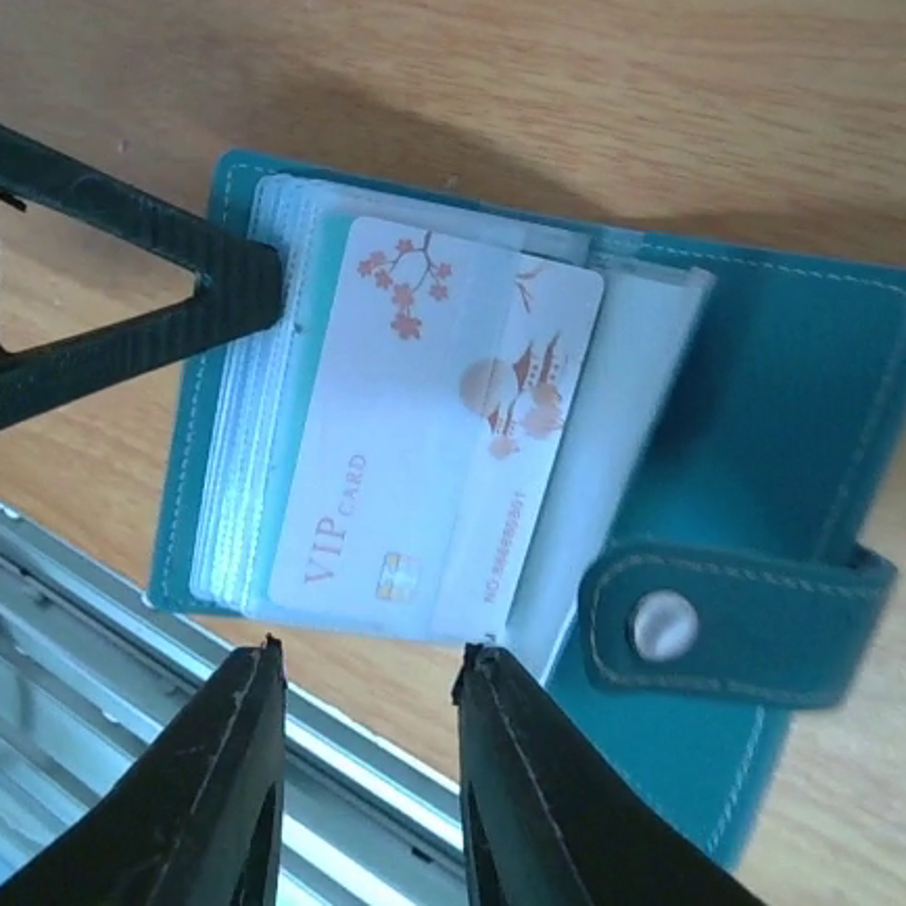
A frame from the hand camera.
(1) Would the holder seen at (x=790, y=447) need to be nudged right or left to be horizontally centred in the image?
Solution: Left.
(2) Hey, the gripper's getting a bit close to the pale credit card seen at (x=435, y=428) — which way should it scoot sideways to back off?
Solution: Left.
